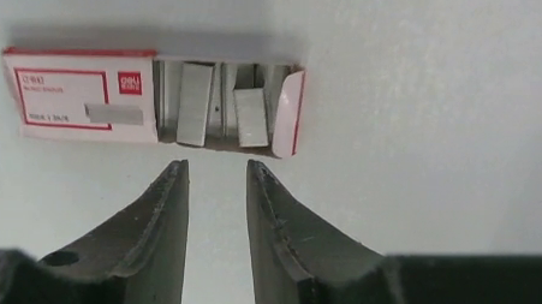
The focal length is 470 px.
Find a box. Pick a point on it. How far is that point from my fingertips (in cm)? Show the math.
Where the fingertips would meet: pixel (216, 171), depth ≈ 14.9 cm
Box: pixel (144, 96), depth ≈ 18.8 cm
Ahead = object depth - fingertip depth = 18.8 - 14.9 = 3.9 cm
Right of the fingertips ≈ -2.9 cm
Down from the fingertips ≈ -2.5 cm
Straight-line distance = √(ahead² + right² + down²) = √(3.9² + (-2.9)² + (-2.5)²) = 5.5 cm
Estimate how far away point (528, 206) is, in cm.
19.2
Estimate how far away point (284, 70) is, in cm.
18.2
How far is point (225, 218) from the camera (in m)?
0.219
